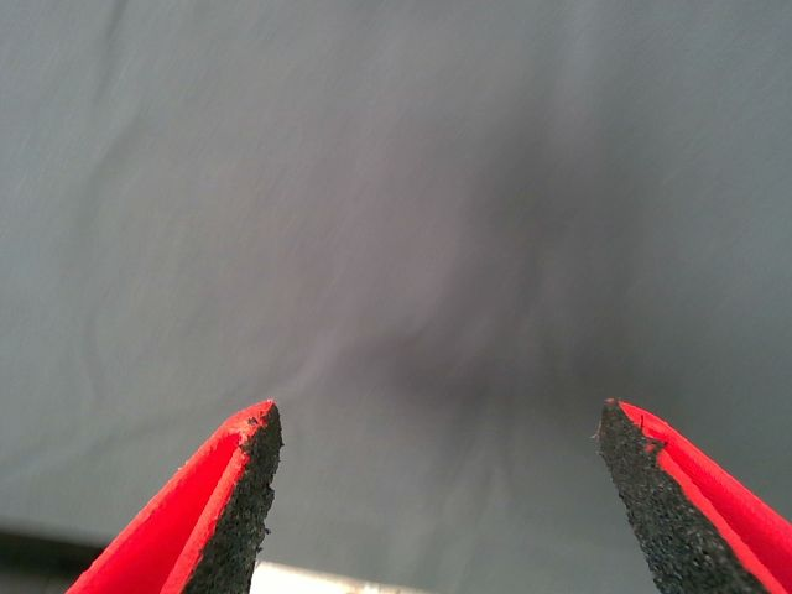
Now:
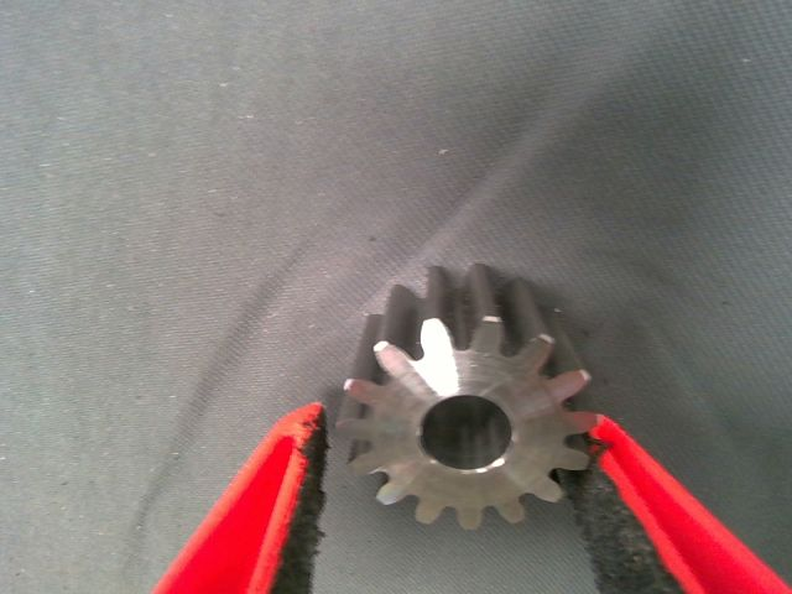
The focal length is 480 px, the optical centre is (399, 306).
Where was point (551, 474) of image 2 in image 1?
out of view
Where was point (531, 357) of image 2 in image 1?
out of view
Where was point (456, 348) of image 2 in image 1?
out of view
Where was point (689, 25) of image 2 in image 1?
out of view
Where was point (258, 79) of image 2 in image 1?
out of view
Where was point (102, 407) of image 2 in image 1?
out of view
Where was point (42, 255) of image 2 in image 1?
out of view
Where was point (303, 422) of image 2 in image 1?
on the gripper
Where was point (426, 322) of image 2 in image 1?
out of view
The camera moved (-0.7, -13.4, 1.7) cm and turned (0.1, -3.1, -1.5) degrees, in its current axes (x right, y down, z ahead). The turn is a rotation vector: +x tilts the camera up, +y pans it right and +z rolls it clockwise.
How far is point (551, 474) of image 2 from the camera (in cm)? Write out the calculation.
Match in image 1: out of view, so can't triangulate
Depth by eye ≈ 8.2 cm
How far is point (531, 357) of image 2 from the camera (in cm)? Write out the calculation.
Match in image 1: out of view, so can't triangulate
Depth by eye ≈ 7.3 cm
